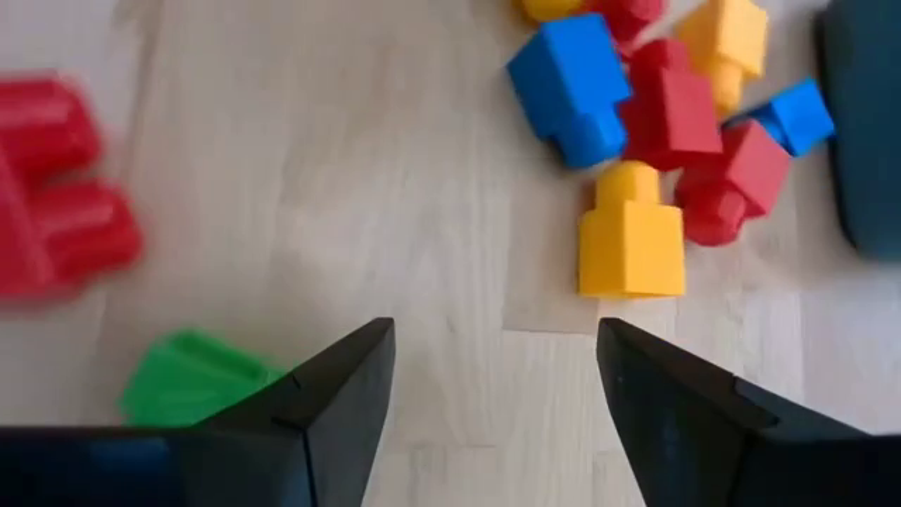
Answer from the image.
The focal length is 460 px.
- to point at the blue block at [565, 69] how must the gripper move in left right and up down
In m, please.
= right 0.033 and up 0.062
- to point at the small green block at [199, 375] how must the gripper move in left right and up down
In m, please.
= left 0.079 and down 0.017
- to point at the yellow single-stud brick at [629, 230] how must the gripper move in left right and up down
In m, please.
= right 0.060 and up 0.002
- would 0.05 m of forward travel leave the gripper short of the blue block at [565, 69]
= Yes
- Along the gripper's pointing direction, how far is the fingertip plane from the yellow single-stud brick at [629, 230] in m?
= 0.078
